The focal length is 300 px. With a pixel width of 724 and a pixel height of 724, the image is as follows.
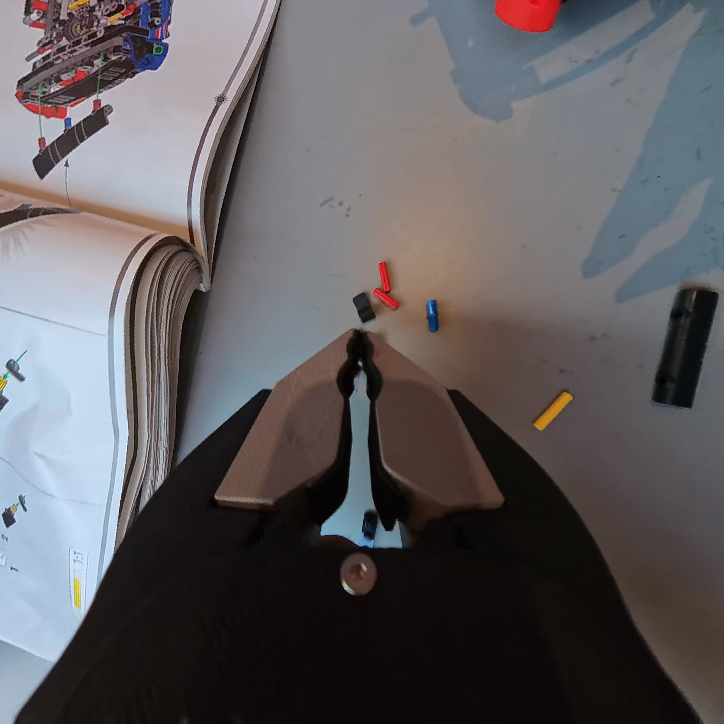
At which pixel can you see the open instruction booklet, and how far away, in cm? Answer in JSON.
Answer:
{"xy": [98, 274], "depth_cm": 12.3}

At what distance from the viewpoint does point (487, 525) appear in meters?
0.060

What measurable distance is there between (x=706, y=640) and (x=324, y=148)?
32.8cm

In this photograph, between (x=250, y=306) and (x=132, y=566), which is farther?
(x=250, y=306)

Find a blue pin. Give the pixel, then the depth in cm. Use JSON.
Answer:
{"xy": [432, 315], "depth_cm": 15.8}

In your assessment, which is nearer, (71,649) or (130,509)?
(71,649)

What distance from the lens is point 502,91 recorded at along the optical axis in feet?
0.503

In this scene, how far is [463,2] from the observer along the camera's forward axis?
15.3cm

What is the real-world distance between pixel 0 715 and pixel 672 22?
1.846 feet

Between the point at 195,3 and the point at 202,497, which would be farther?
the point at 195,3

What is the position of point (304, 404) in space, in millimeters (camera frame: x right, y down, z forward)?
(-17, 12, 90)

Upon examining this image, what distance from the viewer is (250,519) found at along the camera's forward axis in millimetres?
62

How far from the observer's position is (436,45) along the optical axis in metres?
0.155

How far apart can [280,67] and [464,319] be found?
16.8cm

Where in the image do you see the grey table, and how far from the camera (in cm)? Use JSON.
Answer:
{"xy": [470, 176], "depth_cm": 15.8}

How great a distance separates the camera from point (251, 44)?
0.157m

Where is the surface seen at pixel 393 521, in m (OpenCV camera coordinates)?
(0.017, 0.087, 0.166)

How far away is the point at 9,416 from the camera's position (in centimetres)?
15.2

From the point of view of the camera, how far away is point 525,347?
16.0 centimetres

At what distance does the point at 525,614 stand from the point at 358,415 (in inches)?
5.06
